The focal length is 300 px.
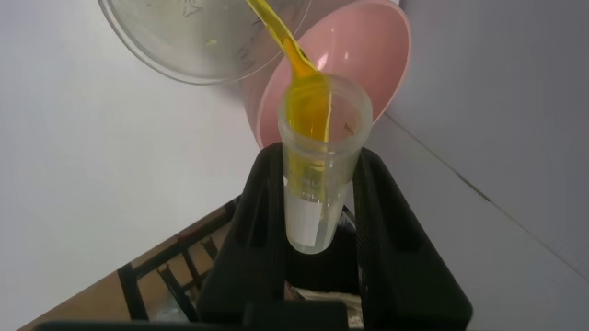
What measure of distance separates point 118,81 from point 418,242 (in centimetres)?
21.6

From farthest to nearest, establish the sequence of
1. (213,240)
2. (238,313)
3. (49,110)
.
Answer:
(213,240) > (49,110) > (238,313)

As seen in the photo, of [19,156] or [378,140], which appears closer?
[19,156]

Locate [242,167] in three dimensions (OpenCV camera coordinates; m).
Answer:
(-0.059, -0.001, 0.354)

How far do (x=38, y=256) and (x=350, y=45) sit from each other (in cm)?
34.7

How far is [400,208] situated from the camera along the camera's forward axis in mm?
91

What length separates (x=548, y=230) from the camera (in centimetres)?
31.4

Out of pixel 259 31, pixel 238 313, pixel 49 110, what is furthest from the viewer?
pixel 259 31

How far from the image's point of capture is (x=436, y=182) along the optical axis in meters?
0.43

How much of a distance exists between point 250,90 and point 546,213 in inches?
12.61

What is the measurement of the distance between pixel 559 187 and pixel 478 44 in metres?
0.15

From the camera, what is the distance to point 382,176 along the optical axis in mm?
104

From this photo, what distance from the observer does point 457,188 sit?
0.40 m

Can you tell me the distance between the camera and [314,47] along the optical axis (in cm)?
26.8

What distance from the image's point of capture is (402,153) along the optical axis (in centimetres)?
45.9

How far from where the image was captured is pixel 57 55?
0.581 feet

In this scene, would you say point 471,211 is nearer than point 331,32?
No

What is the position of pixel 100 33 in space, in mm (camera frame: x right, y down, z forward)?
(-118, -83, 182)

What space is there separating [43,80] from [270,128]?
0.506ft

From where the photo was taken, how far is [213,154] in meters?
0.31

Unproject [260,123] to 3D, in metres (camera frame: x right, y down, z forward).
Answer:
(-0.023, -0.032, 0.214)

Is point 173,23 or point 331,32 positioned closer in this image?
point 173,23

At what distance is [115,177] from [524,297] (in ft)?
1.65
